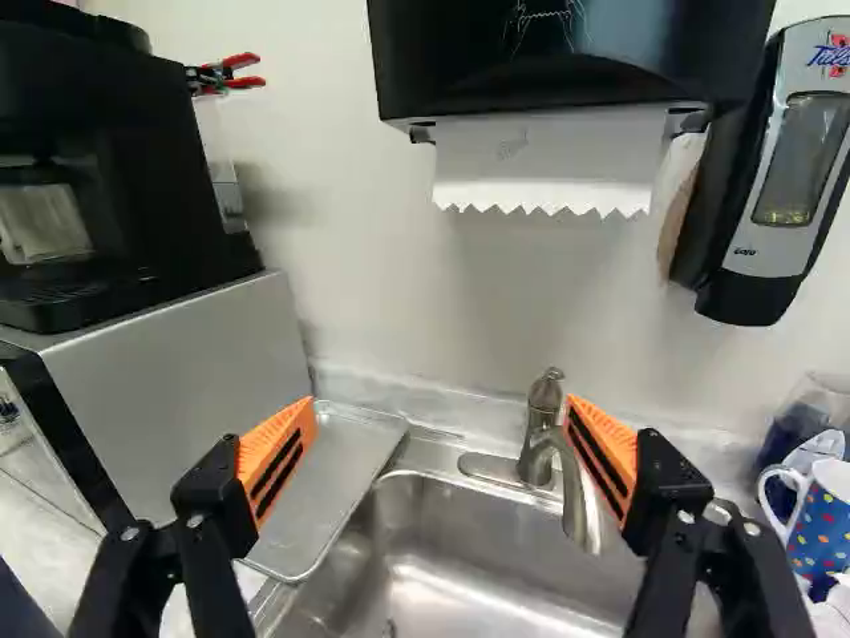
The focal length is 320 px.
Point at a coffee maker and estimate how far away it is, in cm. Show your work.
Position in the image: (113, 226)
Edges: (130, 25), (130, 311)
Apparent size = 311 − 25 = 286 px
Physical size ≈ 33.1 cm
Depth = focal length × physical size / apparent size = 320 × 33.1 / 286 = 37.0 cm
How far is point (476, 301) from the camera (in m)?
0.56
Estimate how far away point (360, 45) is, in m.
0.44
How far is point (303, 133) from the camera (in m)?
0.53
